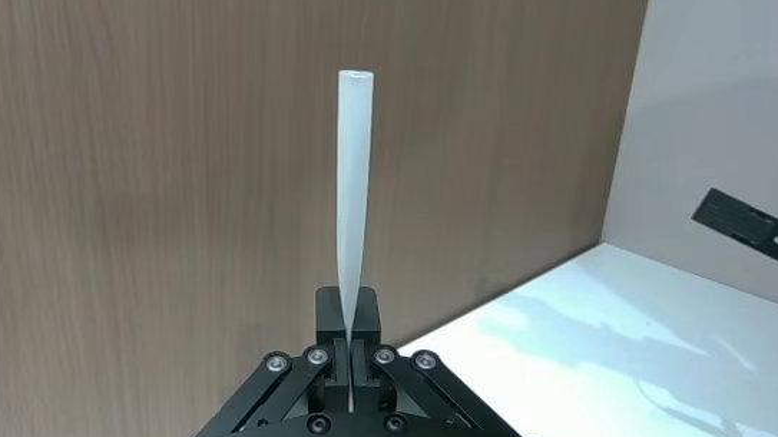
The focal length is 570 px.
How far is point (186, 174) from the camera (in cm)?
35.1
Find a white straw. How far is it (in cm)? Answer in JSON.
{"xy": [354, 194], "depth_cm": 15.3}
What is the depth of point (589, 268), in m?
0.723
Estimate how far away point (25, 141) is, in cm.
28.6
